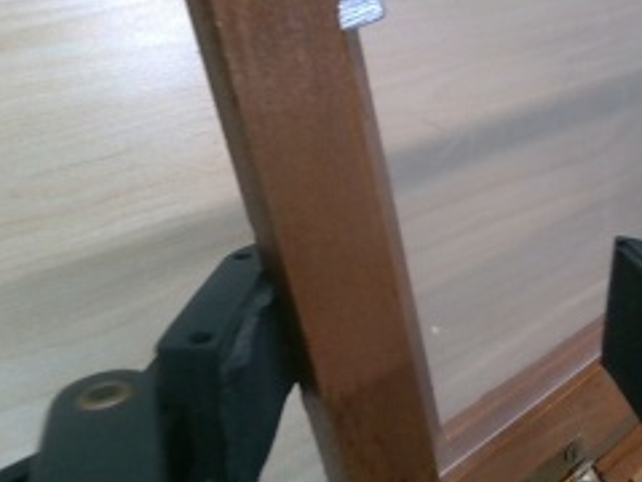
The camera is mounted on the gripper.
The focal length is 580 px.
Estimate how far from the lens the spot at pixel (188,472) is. Its depth is about 71 mm.
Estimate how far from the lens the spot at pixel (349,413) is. Its depth is about 85 mm.
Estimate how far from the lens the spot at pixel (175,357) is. Its depth is about 69 mm.
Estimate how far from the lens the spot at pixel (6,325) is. Its depth is about 163 mm.
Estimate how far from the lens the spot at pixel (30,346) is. Its depth is about 161 mm.
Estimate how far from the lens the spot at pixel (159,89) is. Its depth is about 220 mm.
